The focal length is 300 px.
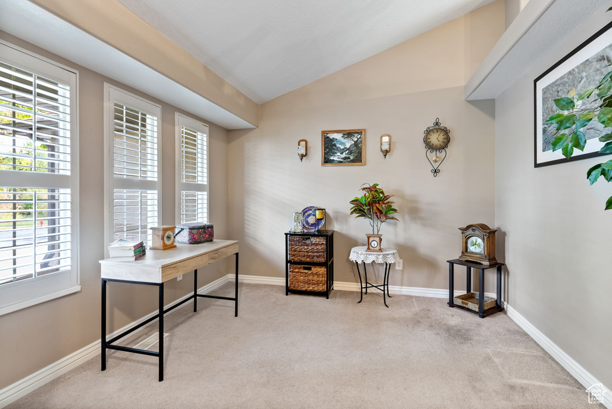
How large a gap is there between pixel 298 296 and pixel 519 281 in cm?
243

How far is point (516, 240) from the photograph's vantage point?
309cm

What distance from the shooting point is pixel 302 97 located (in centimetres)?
416

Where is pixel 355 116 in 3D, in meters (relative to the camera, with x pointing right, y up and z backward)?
(0.66, 1.17, -3.99)

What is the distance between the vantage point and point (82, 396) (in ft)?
6.24

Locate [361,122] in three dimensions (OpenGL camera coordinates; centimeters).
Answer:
(74, 109, -397)

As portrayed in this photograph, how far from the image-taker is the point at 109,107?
2512 mm

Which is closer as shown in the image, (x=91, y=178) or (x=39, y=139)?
(x=39, y=139)

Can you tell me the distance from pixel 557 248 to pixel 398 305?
166 cm

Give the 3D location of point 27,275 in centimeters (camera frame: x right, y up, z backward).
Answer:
(-184, -47, -197)

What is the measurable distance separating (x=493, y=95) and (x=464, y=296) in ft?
7.76

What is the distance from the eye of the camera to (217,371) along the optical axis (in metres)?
2.19

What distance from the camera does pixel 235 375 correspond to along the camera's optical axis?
7.01ft

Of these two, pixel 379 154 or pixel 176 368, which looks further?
pixel 379 154

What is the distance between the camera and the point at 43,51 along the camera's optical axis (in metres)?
2.05

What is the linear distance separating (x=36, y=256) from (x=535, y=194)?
13.0 ft

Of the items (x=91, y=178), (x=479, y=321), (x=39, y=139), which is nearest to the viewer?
(x=39, y=139)

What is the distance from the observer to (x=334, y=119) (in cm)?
406

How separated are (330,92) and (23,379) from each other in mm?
4043

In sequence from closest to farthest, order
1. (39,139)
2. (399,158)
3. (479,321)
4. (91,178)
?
(39,139), (91,178), (479,321), (399,158)

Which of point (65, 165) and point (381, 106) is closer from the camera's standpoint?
point (65, 165)

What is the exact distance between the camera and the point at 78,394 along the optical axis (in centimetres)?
192

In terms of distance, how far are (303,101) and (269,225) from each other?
181 centimetres
